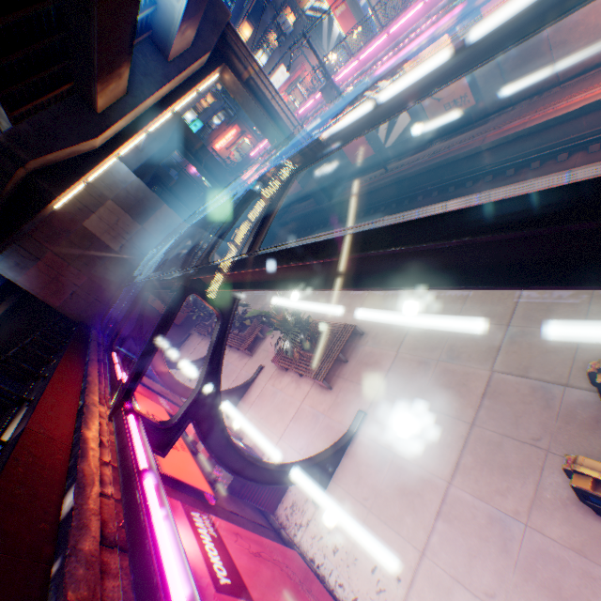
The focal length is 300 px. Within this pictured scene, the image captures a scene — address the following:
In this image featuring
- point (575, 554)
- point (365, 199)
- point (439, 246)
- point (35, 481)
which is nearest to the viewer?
point (439, 246)

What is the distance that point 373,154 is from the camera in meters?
22.6

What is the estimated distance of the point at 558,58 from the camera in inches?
547

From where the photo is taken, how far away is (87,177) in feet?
56.4

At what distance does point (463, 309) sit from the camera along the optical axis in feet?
32.1

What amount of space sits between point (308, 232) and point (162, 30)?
672 inches

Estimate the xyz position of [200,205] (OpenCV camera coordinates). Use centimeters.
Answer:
(-1553, -1480, 4666)

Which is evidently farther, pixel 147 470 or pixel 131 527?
pixel 147 470

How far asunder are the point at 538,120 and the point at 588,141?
2555mm

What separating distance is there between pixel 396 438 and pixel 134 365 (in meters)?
6.93

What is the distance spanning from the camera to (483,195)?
13070 millimetres

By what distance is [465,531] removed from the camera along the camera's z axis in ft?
20.1

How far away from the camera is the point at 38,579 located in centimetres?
302

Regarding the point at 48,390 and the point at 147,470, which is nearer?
the point at 147,470

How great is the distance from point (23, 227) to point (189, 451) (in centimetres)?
1518

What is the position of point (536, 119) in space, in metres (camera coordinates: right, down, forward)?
(11.18, -8.56, 14.23)

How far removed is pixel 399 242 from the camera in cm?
202

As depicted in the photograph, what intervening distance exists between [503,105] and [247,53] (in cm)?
1681

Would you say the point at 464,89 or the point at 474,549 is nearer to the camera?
the point at 474,549

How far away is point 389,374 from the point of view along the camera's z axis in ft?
32.8

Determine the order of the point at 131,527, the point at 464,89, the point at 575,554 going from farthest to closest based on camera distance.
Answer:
the point at 464,89 → the point at 575,554 → the point at 131,527

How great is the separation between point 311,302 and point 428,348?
26.2ft

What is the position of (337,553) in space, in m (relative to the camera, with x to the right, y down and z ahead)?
(0.92, 6.26, 7.43)
